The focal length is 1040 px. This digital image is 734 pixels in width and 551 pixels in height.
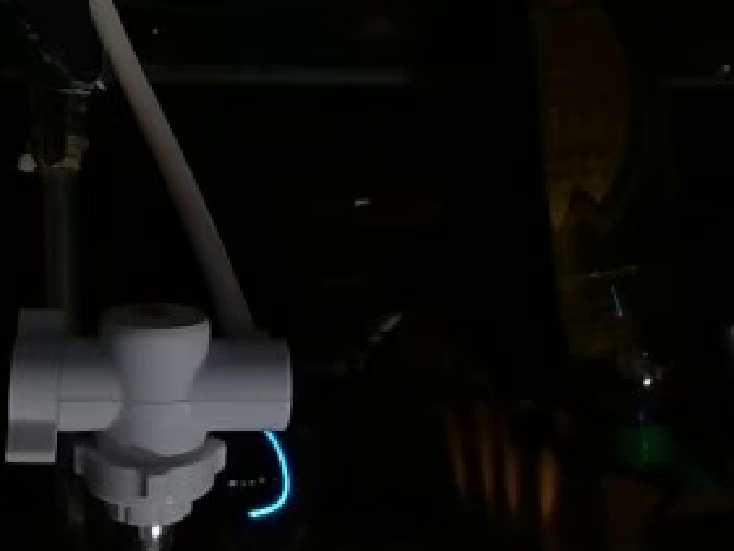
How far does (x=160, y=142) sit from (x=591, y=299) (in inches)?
9.46

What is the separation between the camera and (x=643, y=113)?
0.565 meters

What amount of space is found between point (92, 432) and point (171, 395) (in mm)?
28

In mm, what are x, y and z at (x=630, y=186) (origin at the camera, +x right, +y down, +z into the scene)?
(140, -48, 557)

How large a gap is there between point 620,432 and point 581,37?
207 mm

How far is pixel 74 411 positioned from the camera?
305 millimetres

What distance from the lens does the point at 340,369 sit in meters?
0.566

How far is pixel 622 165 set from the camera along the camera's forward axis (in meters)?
0.556

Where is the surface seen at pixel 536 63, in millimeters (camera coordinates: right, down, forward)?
(88, -111, 540)

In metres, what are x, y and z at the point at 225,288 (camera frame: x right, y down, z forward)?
(-0.054, 0.004, 0.393)

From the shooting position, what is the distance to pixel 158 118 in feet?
1.415

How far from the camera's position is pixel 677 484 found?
54.8 cm

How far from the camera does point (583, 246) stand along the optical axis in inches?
21.35

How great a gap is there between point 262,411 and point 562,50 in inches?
11.97

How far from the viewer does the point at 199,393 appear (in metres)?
0.315

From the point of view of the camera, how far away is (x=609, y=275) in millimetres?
545

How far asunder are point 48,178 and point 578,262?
0.880 ft

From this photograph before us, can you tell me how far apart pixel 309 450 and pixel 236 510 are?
4.9cm
